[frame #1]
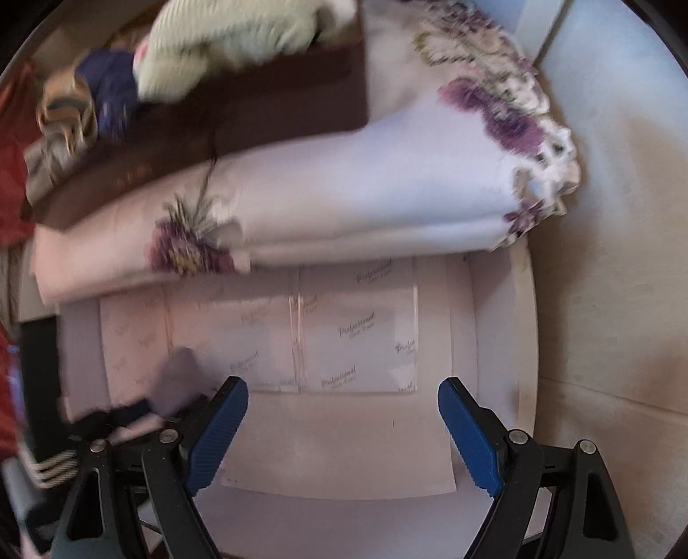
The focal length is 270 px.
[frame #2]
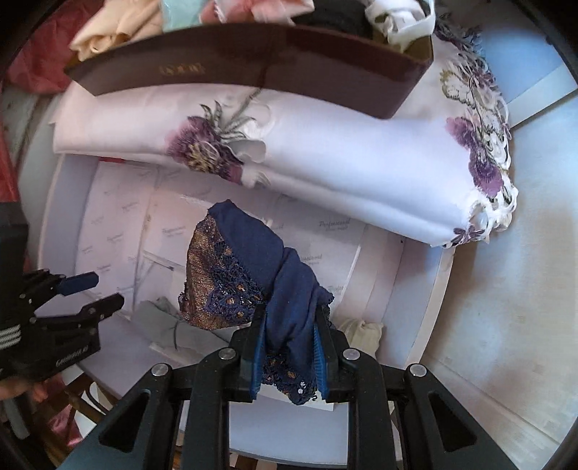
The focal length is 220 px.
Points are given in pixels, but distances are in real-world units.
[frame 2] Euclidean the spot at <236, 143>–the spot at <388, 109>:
9.6 cm
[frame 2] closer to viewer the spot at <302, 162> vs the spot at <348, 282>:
The spot at <302, 162>
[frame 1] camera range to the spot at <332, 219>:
14.9 cm
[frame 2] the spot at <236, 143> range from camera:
12.9 cm
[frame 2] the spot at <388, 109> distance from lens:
10.5 cm
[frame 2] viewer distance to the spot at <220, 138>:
13.0 cm
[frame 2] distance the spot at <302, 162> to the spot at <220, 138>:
5.7 cm
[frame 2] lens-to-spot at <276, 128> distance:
12.4 cm
